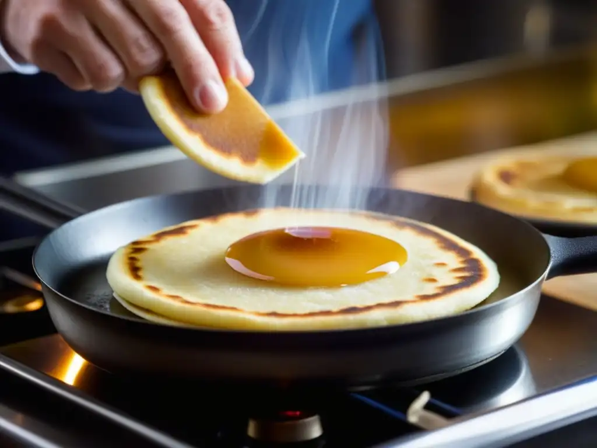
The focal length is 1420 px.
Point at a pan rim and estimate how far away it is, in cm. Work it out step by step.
Pixel: (293, 334)
Endpoints: (35, 273), (547, 273)
Size in pixels = 547 - 35 = 512 px
Real size: about 24.0 cm
Depth = focal length * real size / size in pixels = 1420 * 24.0 / 512 = 66.6 cm
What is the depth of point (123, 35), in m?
0.825
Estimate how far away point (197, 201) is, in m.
0.928
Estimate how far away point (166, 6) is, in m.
0.815
